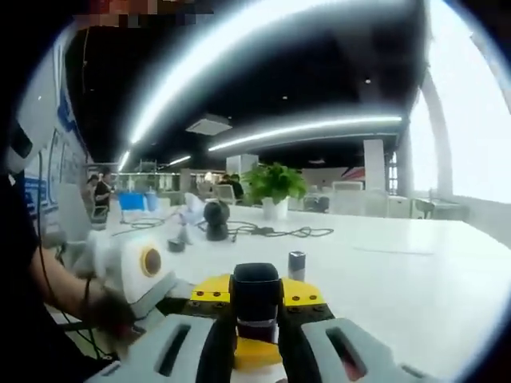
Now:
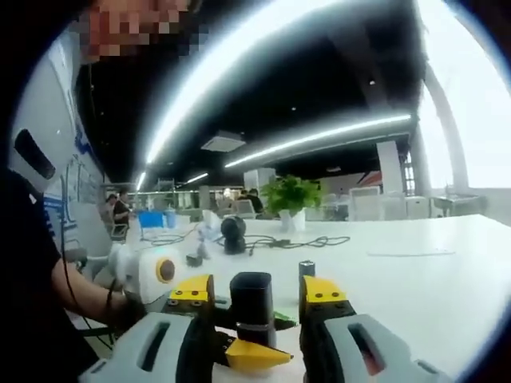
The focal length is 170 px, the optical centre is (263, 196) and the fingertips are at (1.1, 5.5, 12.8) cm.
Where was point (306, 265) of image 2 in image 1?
[296, 255]
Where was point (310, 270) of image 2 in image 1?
[301, 261]
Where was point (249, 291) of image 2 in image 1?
[253, 284]
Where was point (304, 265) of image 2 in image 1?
[294, 255]
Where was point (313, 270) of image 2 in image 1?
[303, 261]
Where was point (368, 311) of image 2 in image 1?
[348, 311]
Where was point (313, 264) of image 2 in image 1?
[303, 255]
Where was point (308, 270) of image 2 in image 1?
[299, 260]
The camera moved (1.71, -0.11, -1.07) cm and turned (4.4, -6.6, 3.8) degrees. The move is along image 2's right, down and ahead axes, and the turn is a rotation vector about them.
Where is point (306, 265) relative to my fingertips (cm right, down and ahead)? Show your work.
Match in image 1: (296, 255)
Lens distortion: too large to triangulate
Depth by eye ≈ 25.1 cm
Right of the camera ≈ 6.9 cm
Down from the camera ≈ 11.1 cm
From the fingertips = (right, down, depth) - fingertips = (6.9, 11.1, 25.1) - (1.1, 5.5, 12.8) = (5.8, 5.6, 12.3) cm
Between the fingers? no
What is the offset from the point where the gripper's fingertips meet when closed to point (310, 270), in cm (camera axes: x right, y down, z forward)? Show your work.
Match in image 1: (301, 261)
Lens distortion: too large to triangulate
Depth by eye ≈ 24.7 cm
Right of the camera ≈ 7.7 cm
Down from the camera ≈ 12.0 cm
From the fingertips = (right, down, depth) - fingertips = (7.7, 12.0, 24.7) - (1.1, 5.5, 12.8) = (6.6, 6.5, 11.9) cm
Between the fingers? no
